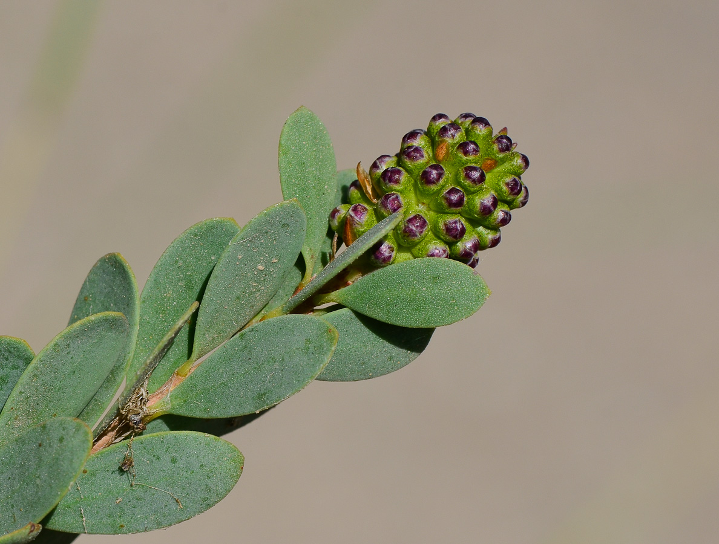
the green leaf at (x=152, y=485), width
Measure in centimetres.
0.8
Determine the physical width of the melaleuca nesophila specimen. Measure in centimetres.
1.6
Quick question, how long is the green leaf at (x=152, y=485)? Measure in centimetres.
1.9
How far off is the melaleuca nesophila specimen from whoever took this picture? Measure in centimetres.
10.0
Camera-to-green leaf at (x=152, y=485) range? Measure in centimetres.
8.9
